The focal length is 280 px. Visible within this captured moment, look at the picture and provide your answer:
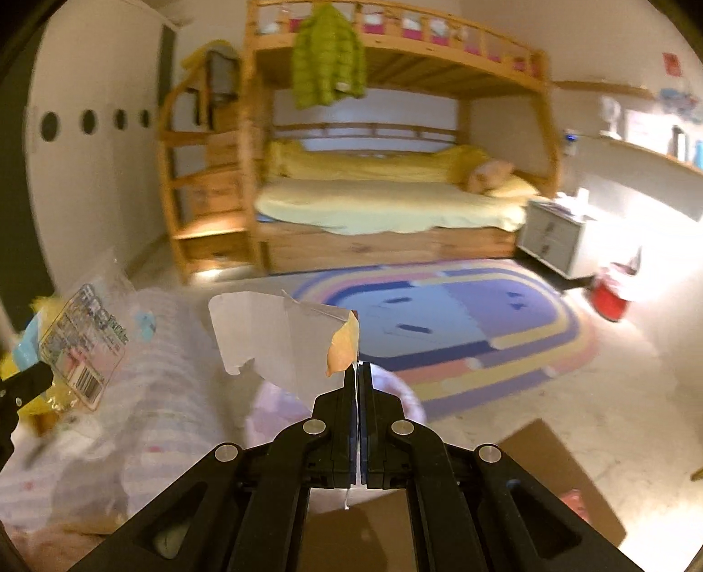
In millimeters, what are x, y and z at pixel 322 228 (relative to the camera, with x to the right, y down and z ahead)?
(-140, -277, 1317)

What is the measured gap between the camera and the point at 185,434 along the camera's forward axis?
231 mm

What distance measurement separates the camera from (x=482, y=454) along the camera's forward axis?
0.198 feet

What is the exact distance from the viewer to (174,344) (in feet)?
1.211

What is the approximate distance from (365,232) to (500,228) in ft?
2.669

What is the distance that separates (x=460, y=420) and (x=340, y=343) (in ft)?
2.307

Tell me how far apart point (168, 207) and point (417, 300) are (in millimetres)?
1283

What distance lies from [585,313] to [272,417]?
1474mm

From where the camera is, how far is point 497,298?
1193 mm

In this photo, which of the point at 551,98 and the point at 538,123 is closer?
the point at 551,98

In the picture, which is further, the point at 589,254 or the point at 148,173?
the point at 148,173

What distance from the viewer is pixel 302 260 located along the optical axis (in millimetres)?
1386

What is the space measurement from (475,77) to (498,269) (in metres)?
1.490

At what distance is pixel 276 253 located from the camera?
4.415ft

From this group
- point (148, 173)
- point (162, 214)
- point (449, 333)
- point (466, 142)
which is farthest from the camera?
point (466, 142)

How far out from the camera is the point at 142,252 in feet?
5.598

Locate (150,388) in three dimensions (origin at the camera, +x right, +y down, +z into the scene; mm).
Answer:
(-242, 118, 256)

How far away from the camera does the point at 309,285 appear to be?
1305 millimetres

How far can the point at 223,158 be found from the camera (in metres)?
1.679

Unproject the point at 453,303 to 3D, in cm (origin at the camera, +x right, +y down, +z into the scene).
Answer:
(44.1, 7.4, 115.9)

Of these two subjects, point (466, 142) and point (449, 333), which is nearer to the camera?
point (449, 333)

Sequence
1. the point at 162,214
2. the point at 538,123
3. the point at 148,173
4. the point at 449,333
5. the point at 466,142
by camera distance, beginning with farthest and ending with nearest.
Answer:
the point at 466,142, the point at 162,214, the point at 148,173, the point at 538,123, the point at 449,333

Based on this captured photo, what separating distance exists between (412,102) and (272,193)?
1926 millimetres
